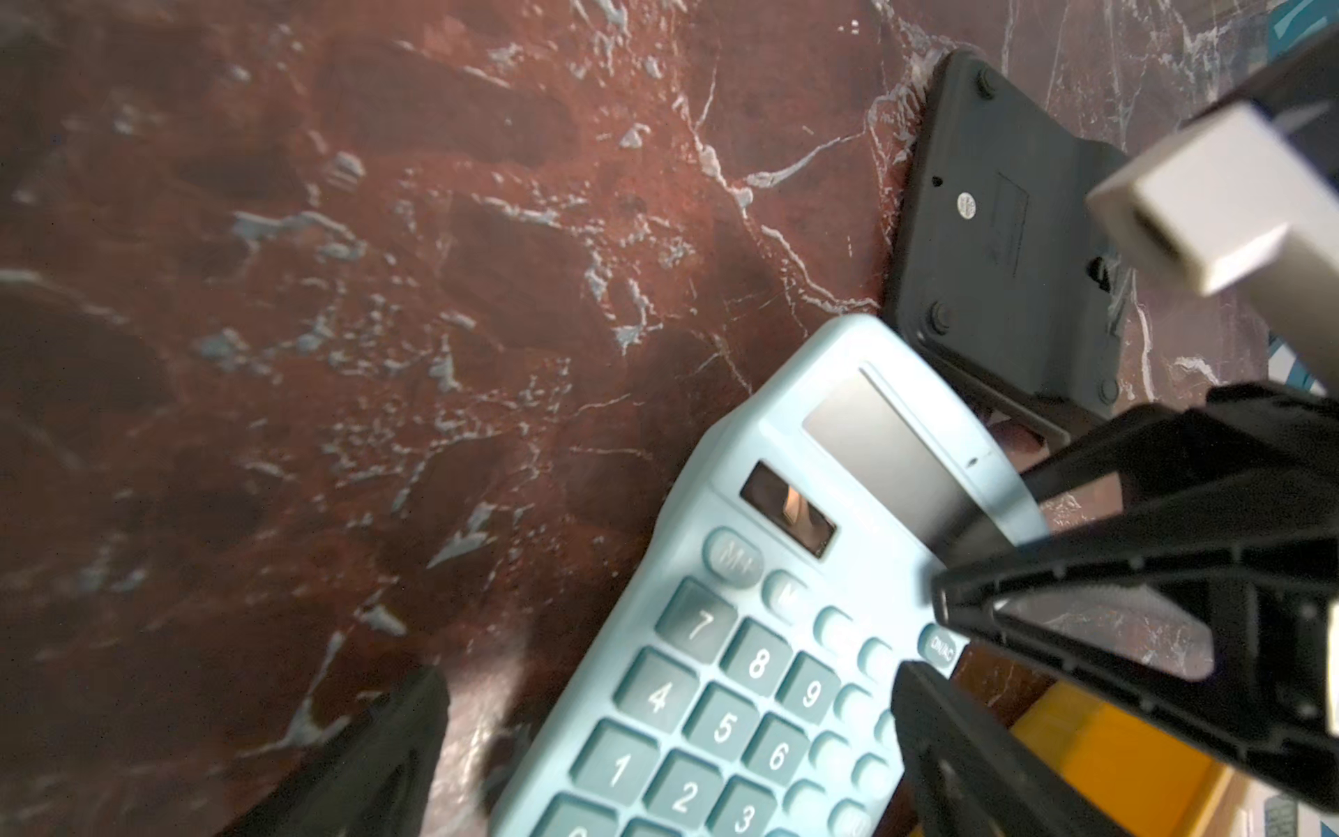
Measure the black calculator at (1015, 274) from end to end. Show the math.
Real span ≈ 11.7 cm
Edges: (985, 407), (1051, 116)
Span in the image = √((1051 − 985)² + (407 − 116)²) = 298 px
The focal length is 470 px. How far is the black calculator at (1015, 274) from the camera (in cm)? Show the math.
Distance from the camera = focal length × real span / span in the image = 470 × 11.7 / 298 = 18.5 cm
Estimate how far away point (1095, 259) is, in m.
0.19
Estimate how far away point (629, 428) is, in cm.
12.6
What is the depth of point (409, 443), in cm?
10.1
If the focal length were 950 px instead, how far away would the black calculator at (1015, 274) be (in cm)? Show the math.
Distance from the camera = focal length × real span / span in the image = 950 × 11.7 / 298 = 37.3 cm
